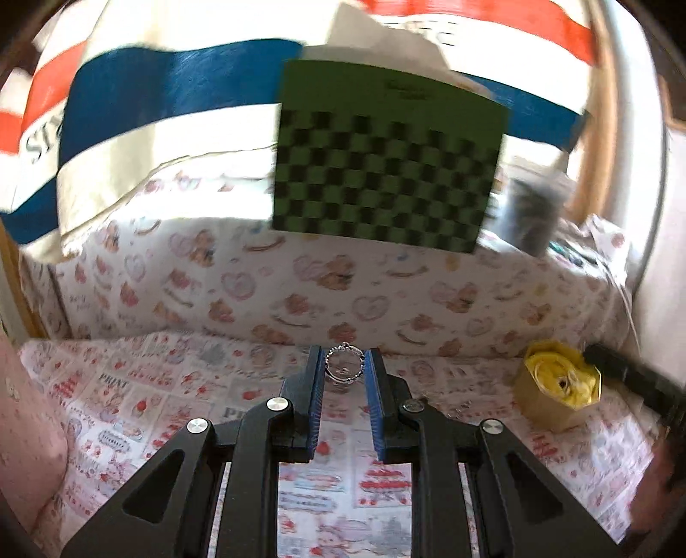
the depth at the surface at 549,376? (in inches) 10
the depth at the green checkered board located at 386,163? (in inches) 7
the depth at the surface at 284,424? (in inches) 3
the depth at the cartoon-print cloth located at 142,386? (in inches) 8
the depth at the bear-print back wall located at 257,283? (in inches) 10
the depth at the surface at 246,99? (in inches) 6
